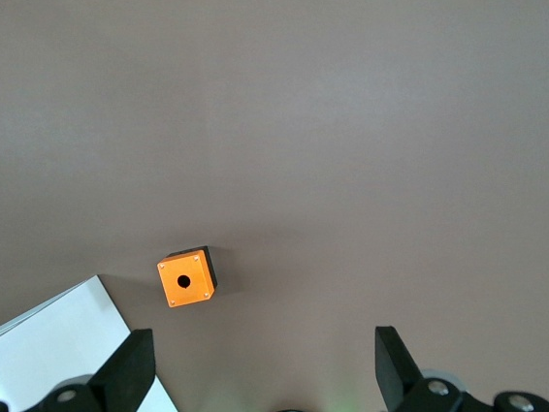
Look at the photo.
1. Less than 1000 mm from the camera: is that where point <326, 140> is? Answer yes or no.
Yes
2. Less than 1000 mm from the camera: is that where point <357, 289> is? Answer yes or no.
Yes
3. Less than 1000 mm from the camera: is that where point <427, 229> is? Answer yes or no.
Yes
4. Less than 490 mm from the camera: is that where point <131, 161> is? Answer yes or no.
No
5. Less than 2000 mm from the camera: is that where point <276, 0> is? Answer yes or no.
Yes
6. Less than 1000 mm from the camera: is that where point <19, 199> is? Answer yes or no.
Yes
